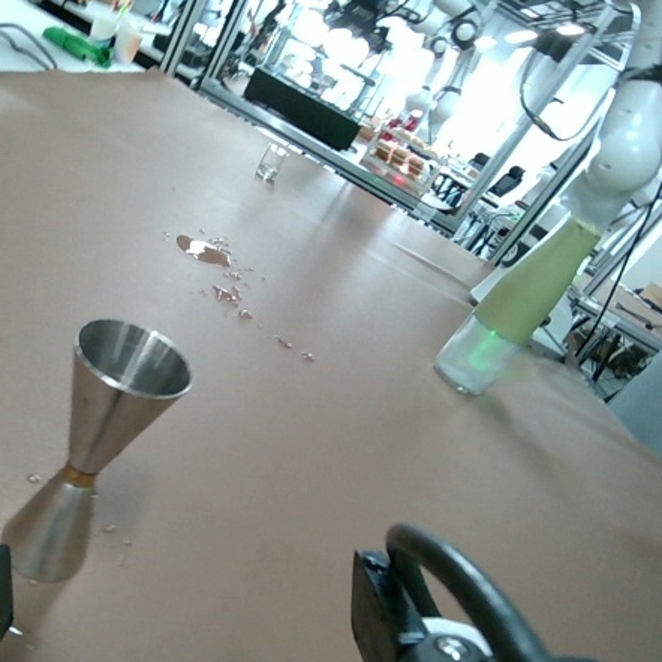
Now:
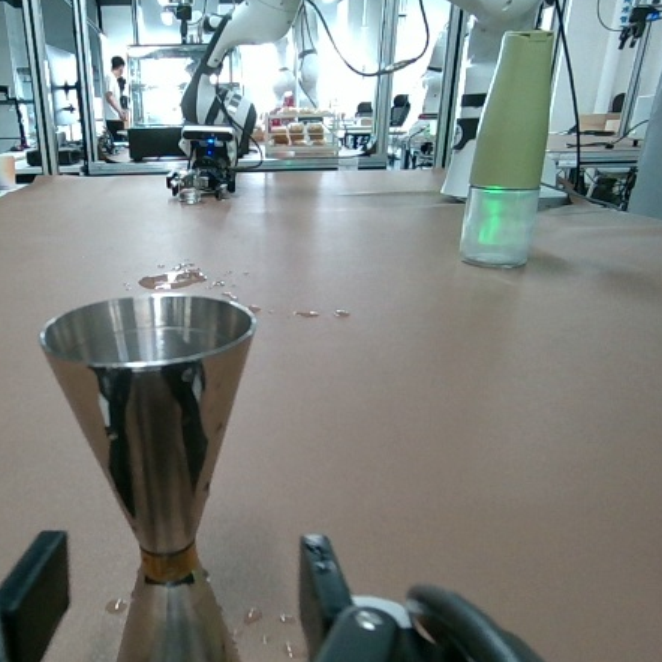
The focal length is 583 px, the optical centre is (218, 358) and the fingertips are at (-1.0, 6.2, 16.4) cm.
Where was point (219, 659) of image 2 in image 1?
[74, 541]
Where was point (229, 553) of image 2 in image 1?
[118, 486]
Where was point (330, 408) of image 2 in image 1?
[246, 427]
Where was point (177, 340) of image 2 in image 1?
[150, 364]
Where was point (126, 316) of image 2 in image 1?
[130, 335]
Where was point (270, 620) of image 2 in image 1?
[117, 538]
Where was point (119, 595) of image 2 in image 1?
[37, 473]
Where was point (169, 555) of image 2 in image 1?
[80, 473]
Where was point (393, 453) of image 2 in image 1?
[264, 482]
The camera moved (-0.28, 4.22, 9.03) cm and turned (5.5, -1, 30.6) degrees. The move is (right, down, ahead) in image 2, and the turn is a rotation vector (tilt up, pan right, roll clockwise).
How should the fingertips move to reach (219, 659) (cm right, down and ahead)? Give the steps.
Same point in image 1: (74, 541)
Lens distortion: small, but the parallax is too slight for a reliable depth
Depth ≈ 14.9 cm
Right of the camera = (x − centre x) × depth ÷ focal length = (219 − 218) × 14.9 ÷ 583 = 0.0 cm
Down from the camera = (y − centre y) × depth ÷ focal length = (659 − 358) × 14.9 ÷ 583 = 7.7 cm
From the fingertips = (right, down, depth) − fingertips = (0.0, 7.7, 14.9) − (-1.0, 6.2, 16.4) = (1.0, 1.5, -1.5) cm
Would closing now pinch that exact spot? maybe
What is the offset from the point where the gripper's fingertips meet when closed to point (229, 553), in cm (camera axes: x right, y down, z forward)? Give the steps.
Same point in image 1: (118, 486)
Lens distortion: small
With the camera's turn undone = (118, 486) rotated by (-5.5, 1, -30.6) degrees = (221, 575)
Shift in y = 575 − 553 = 22 px
Pixels from centre = 575 − 358 = 217 px
Depth = (focal length × move down − pixels from centre × move ahead) ÷ shift = (583 × 4.22 − 217 × 9.03) ÷ 22 = (2460.26 − 1959.51) ÷ 22 = 500.75 ÷ 22 = 22.8 cm
Right of the camera = (x − centre x) × depth ÷ focal length = (229 − 218) × 22.8 ÷ 583 = 0.4 cm
Down from the camera = (y − centre y) × depth ÷ focal length = (553 − 358) × 22.8 ÷ 583 = 7.6 cm
From the fingertips = (right, down, depth) − fingertips = (0.4, 7.6, 22.8) − (-1.0, 6.2, 16.4) = (1.4, 1.4, 6.4) cm
Would closing now pinch that exact spot? no
